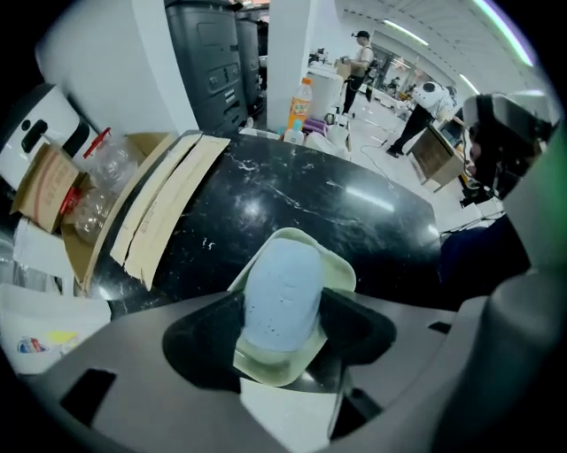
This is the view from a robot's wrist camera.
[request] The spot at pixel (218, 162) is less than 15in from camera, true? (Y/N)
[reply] Y
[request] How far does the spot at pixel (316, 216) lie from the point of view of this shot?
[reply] about 5.6in
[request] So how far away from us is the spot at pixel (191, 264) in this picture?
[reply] about 4.4in
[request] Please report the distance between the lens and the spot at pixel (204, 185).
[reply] about 5.8in
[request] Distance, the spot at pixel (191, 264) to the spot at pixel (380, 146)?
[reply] about 99.0in
